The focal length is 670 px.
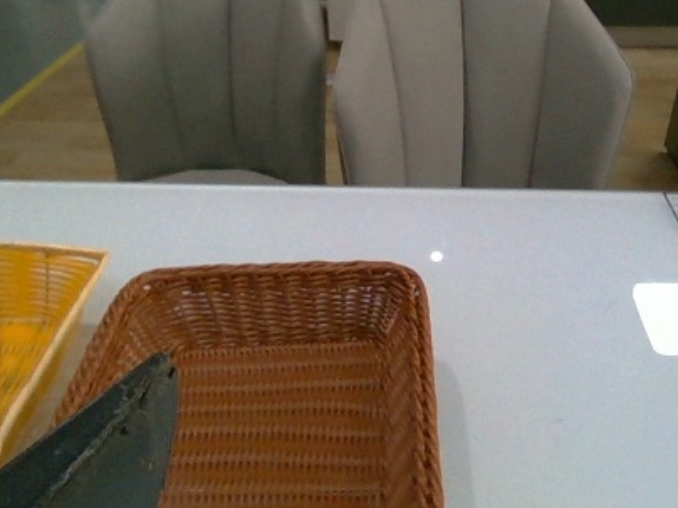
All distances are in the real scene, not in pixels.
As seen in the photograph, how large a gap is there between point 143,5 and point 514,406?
98.3 cm

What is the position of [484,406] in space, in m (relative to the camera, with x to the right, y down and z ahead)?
(0.113, 0.118, 0.517)

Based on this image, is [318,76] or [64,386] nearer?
[64,386]

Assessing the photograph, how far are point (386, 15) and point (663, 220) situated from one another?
516 millimetres

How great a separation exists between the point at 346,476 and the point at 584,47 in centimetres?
77.7

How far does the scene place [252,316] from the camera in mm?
564

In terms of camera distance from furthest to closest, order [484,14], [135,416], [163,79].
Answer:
1. [163,79]
2. [484,14]
3. [135,416]

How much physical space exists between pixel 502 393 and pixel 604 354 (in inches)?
4.32

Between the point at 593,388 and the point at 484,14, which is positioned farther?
the point at 484,14

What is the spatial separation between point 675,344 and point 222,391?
0.39 m

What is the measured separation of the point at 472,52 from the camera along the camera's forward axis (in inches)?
39.79

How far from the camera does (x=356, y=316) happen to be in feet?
1.83

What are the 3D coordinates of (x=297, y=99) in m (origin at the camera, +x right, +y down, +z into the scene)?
(-0.071, -0.271, 1.173)

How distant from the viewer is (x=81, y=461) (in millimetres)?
78

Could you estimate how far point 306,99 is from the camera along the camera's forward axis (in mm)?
1161

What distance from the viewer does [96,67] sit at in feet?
3.96

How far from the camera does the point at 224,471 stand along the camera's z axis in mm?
472

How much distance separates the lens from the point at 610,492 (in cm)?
45.9

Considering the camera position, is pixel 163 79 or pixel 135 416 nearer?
pixel 135 416

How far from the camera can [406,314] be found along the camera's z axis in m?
0.52

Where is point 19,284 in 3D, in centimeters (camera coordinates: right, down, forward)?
(-28.4, 2.6, 62.3)

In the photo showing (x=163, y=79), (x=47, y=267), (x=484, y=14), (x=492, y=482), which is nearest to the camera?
(x=492, y=482)

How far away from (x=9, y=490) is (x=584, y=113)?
104.1 cm
